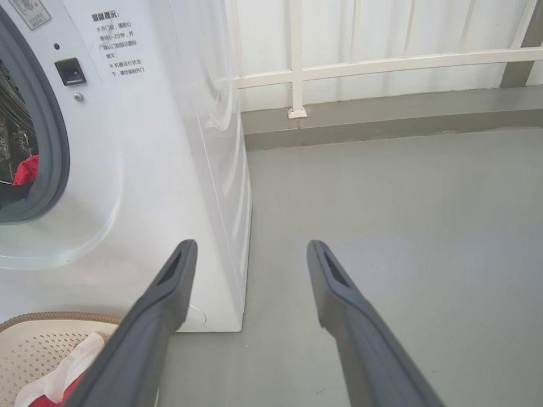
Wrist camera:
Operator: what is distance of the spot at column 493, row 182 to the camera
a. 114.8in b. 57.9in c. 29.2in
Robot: c
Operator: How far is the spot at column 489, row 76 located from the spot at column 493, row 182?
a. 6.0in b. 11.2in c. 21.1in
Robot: c
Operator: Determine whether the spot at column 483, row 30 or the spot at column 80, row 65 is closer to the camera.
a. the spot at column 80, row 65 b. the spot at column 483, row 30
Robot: a
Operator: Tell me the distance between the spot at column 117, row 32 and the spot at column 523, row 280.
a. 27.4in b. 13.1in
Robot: a
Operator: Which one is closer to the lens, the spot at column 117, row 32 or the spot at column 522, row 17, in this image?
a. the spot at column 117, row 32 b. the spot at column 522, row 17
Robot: a
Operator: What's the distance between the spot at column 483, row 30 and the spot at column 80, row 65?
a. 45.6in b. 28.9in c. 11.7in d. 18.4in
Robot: a
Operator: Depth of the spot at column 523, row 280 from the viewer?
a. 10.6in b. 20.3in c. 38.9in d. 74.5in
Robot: b
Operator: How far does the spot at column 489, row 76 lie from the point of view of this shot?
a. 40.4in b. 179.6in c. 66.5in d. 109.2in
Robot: a
